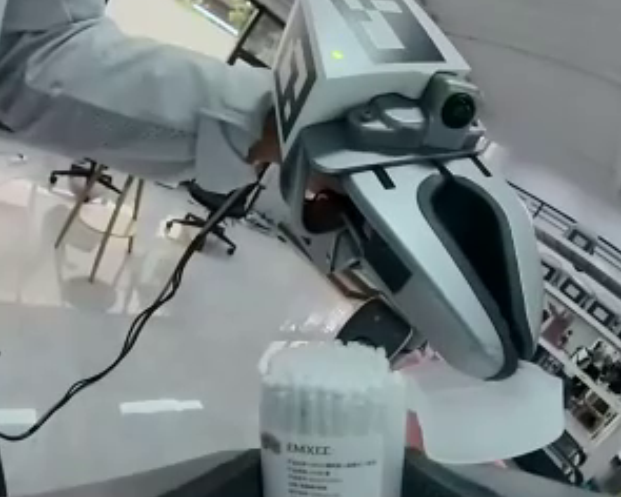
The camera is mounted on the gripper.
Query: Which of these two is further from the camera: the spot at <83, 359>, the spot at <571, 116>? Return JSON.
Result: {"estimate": "spot at <571, 116>"}
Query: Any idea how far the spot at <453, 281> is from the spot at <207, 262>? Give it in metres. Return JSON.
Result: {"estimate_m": 2.91}
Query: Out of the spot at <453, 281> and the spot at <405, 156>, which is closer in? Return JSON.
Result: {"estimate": "spot at <453, 281>"}
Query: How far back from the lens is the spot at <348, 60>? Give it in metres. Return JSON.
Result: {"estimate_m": 0.13}
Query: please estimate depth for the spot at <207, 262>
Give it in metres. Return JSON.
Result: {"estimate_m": 2.84}
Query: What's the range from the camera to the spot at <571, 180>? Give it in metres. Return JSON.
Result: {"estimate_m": 2.93}
